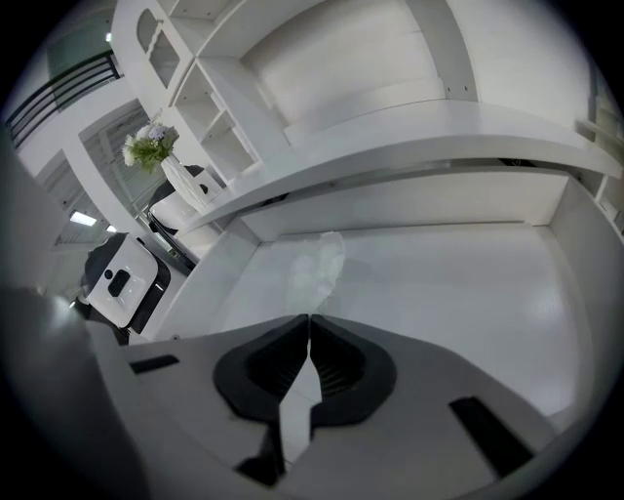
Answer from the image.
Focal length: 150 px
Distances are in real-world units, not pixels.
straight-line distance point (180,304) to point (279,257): 19.0 centimetres.
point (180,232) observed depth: 40.3 centimetres.
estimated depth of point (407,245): 15.2 centimetres.
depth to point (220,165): 60.3 centimetres.
